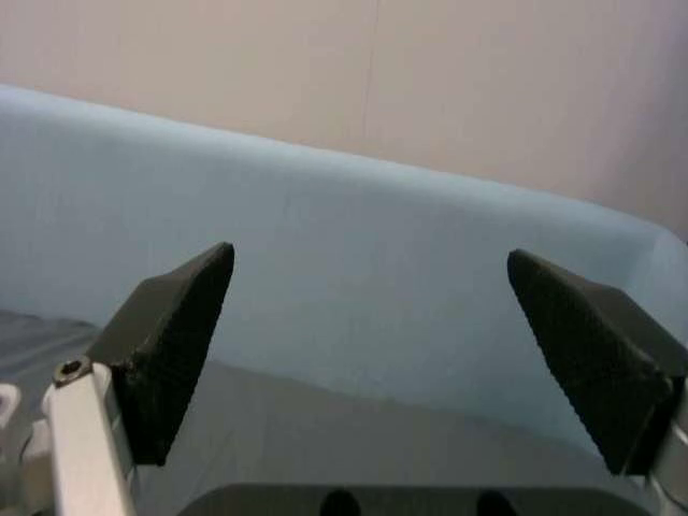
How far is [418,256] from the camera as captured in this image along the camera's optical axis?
428 millimetres

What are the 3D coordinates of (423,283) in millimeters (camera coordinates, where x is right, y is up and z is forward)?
(102, -22, 436)

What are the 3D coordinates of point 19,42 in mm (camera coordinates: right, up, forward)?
(-504, 255, 543)

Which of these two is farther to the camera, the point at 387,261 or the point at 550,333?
the point at 387,261

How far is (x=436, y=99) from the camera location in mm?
516

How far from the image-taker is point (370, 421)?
0.466m

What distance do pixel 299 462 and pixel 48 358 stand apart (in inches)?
14.00

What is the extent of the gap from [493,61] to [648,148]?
0.250 meters

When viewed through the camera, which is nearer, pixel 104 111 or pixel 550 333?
pixel 550 333

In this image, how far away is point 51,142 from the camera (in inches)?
17.41

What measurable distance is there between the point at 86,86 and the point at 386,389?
58.1 centimetres

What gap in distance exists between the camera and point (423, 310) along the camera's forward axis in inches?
17.52

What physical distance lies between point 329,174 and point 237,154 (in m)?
0.116

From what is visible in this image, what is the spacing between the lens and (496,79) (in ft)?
1.661

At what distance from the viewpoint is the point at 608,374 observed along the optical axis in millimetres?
85

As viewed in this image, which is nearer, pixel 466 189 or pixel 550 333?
pixel 550 333

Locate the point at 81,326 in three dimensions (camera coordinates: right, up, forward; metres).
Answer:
(-0.386, -0.074, 0.512)

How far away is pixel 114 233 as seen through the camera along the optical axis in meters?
0.454

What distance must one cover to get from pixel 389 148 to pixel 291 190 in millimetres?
181

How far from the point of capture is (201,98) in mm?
537

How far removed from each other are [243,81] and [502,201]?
0.391 metres
